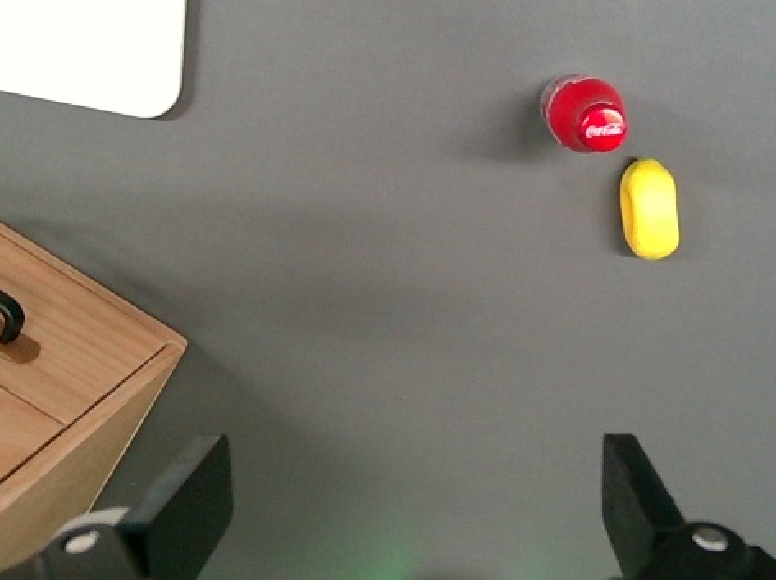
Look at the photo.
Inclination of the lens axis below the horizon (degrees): 67
